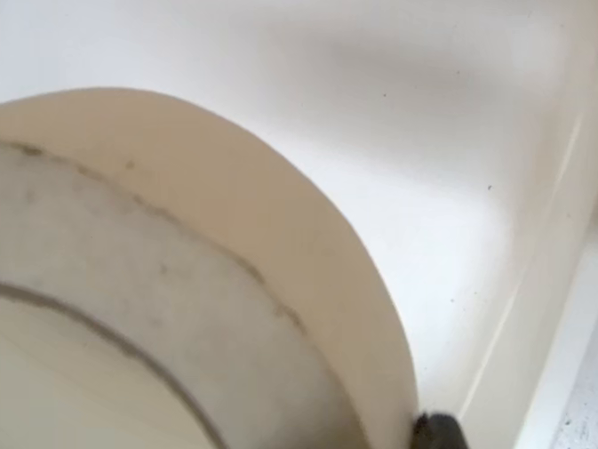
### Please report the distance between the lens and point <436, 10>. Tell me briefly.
24.2 cm.

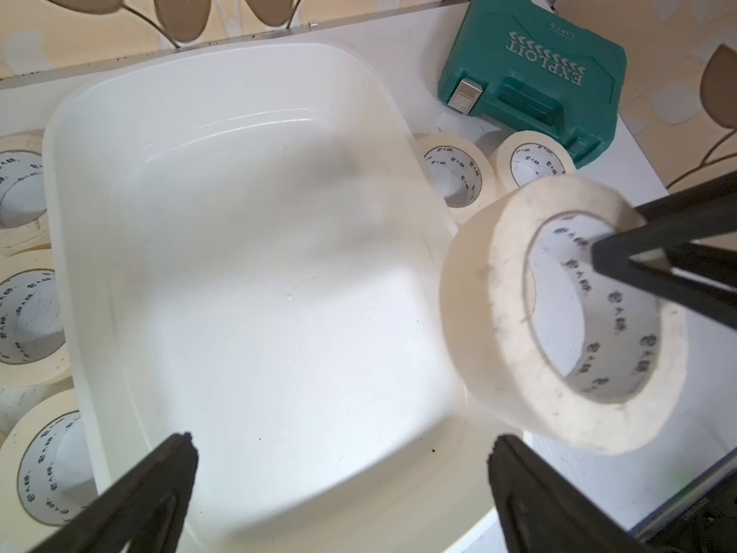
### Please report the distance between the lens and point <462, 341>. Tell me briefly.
14.8 cm.

